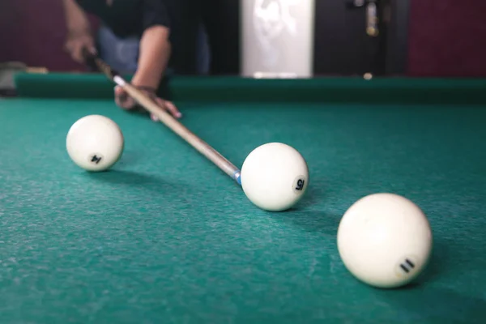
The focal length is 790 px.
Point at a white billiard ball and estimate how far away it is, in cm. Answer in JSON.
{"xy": [385, 240], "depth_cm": 55.8}
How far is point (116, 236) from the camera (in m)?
0.62
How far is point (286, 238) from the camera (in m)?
0.62
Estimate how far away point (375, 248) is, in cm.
55.8
